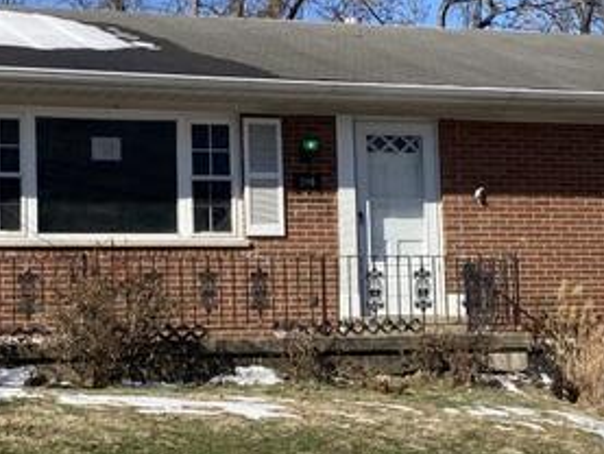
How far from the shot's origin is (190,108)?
15760 mm

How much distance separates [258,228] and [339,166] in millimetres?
1076

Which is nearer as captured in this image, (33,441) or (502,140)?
(33,441)

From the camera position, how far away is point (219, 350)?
1469 centimetres

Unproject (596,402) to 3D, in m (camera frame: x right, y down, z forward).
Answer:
(2.72, 1.62, 14.66)

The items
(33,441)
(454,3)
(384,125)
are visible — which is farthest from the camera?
(454,3)

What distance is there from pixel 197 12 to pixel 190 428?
22.9 meters

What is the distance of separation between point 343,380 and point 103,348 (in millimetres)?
2326

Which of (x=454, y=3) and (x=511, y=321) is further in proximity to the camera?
(x=454, y=3)

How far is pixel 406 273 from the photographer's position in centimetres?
1639

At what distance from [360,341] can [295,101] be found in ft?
8.35

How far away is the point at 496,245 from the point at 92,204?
417 centimetres

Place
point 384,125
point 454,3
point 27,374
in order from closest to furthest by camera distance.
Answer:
point 27,374 < point 384,125 < point 454,3

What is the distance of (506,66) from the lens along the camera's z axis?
17.7 meters

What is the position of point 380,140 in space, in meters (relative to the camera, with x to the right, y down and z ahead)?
(0.81, -0.89, 16.53)

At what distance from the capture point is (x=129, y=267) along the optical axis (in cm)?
1533

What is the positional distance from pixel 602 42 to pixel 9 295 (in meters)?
9.33

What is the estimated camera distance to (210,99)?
1563cm

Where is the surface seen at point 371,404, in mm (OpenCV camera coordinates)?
(575, 1462, 13136)

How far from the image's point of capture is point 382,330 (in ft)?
50.7

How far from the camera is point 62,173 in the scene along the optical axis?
606 inches

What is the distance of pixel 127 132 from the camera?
15667mm

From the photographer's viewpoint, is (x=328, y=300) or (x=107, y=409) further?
(x=328, y=300)
